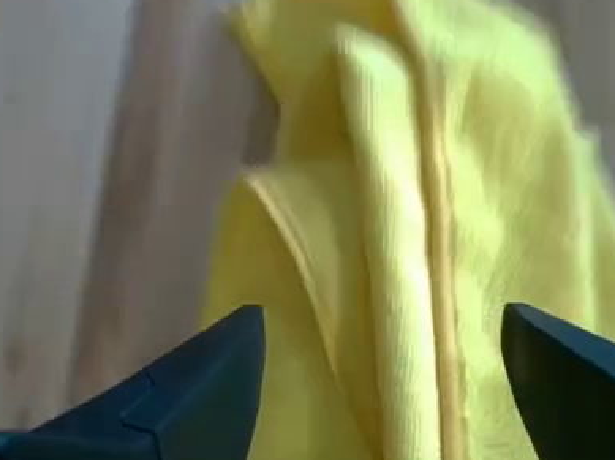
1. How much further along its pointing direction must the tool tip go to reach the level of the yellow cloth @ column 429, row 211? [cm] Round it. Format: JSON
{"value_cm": 4}
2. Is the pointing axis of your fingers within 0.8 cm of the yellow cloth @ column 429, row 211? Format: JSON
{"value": false}
